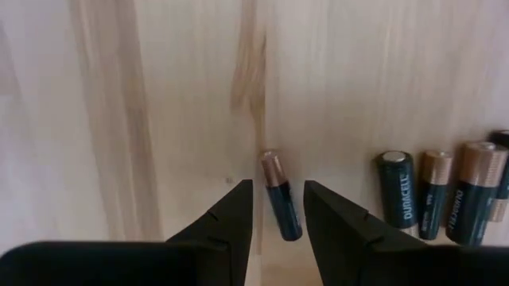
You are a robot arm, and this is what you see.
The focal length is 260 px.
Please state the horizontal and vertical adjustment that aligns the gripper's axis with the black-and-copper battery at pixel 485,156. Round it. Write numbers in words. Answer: nine centimetres right; one centimetre up
